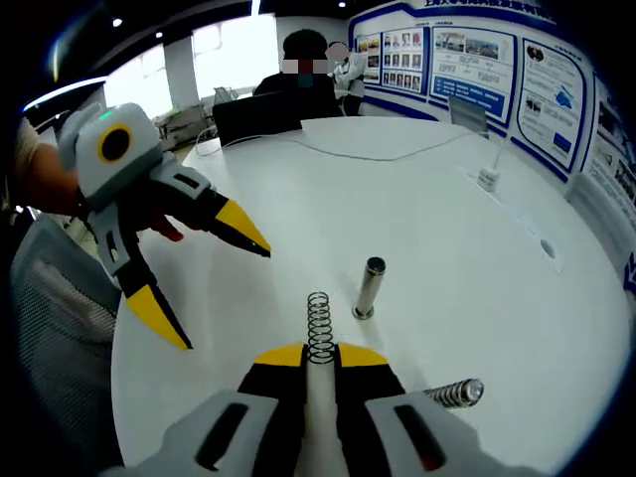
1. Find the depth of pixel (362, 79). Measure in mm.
Somewhere near 1818 millimeters.
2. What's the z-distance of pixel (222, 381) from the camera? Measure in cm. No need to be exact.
I'd say 11 centimeters.
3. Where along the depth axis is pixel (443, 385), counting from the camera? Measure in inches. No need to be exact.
Somewhere near 4 inches.
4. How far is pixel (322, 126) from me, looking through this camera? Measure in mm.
Around 521 millimeters.
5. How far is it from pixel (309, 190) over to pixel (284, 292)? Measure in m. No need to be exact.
Somewhere around 0.16 meters.
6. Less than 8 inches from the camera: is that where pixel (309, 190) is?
no
